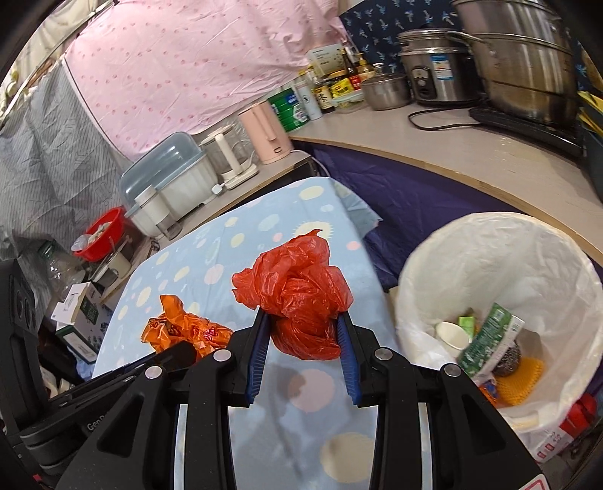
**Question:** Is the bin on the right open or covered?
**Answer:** It is open.

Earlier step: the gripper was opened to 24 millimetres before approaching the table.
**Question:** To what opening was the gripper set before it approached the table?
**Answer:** 24 millimetres.

**Question:** At what distance from the camera does pixel (472, 158) appear?
**Answer:** 29 centimeters

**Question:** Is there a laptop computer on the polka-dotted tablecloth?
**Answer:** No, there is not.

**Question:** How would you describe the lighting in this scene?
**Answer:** The scene is brightly and fairly evenly lit.

**Question:** Checking: how far is the crumpled red plastic bag seen at (298, 298) from my camera right now?
**Answer:** 10 centimeters

